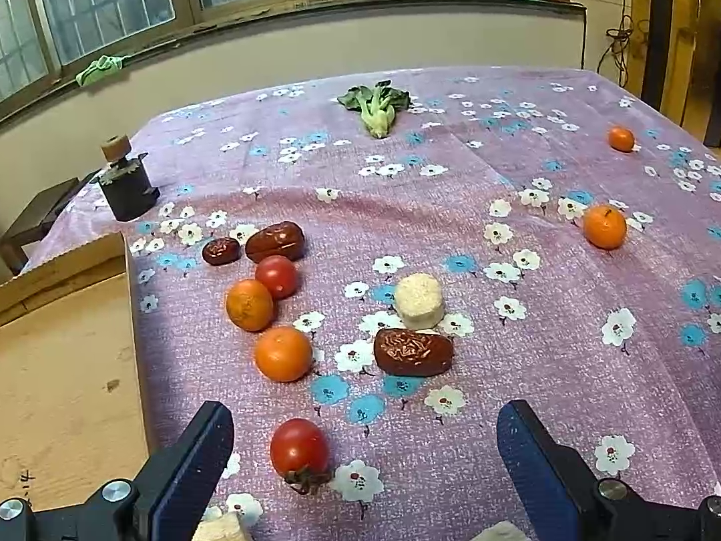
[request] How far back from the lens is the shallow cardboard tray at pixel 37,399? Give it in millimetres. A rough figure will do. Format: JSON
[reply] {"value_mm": 226}
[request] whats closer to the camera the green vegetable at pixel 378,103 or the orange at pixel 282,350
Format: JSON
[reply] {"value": "orange"}
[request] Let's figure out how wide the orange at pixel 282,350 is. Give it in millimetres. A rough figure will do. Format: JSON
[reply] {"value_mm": 33}
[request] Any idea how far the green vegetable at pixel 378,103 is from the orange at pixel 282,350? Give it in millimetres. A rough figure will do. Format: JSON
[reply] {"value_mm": 395}
